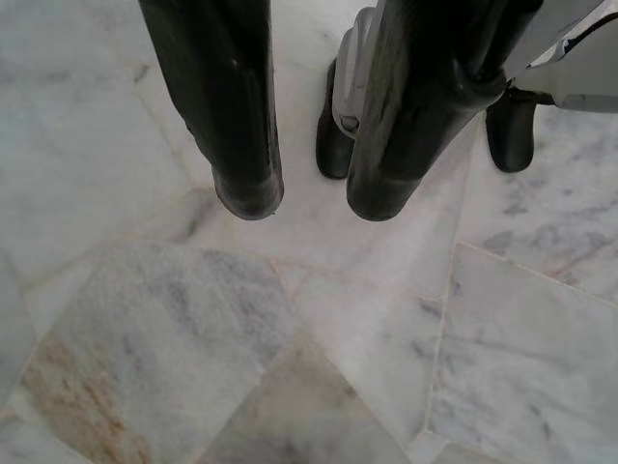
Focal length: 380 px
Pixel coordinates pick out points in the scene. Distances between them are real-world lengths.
The distance from the spot at (193,412) to the spot at (131,222) is 33 cm.
The distance from the spot at (90,79) to the spot at (486,338) is 77 cm.
The distance from the spot at (299,318) to the spot at (538,161) is 48 cm.
The spot at (299,318) appears at a camera distance of 62 cm.
The spot at (90,79) has a depth from the camera of 59 cm.
The spot at (60,39) appears at a camera distance of 59 cm.
From where the picture was taken, the spot at (486,338) is about 64 cm away.
